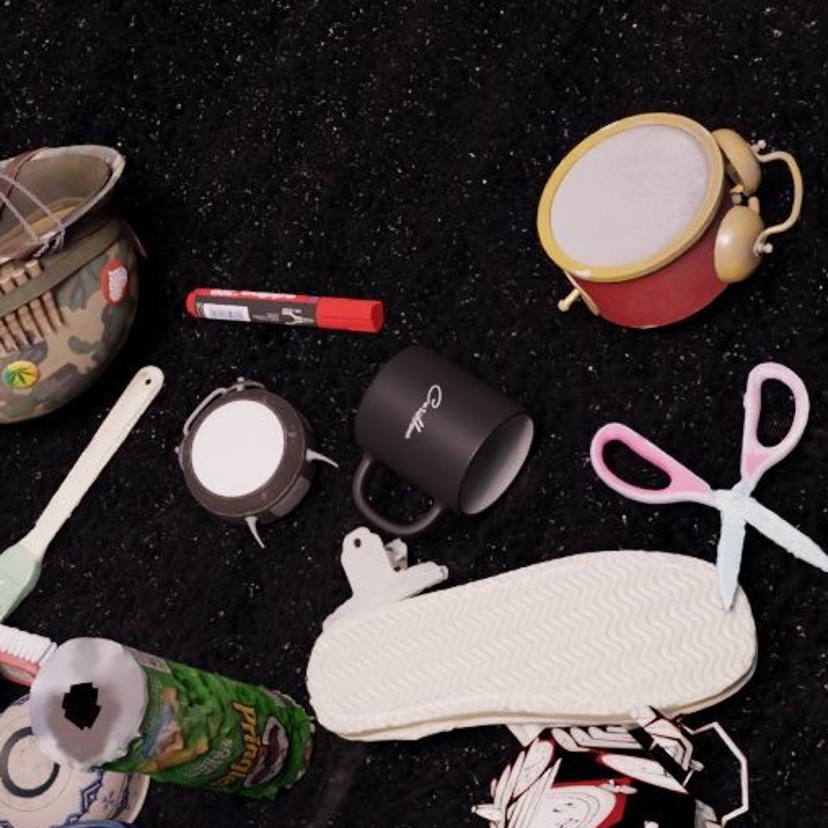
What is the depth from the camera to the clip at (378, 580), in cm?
96.1
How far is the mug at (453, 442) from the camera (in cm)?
94.9
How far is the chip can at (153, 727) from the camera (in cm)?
87.9
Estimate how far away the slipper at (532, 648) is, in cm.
90.7
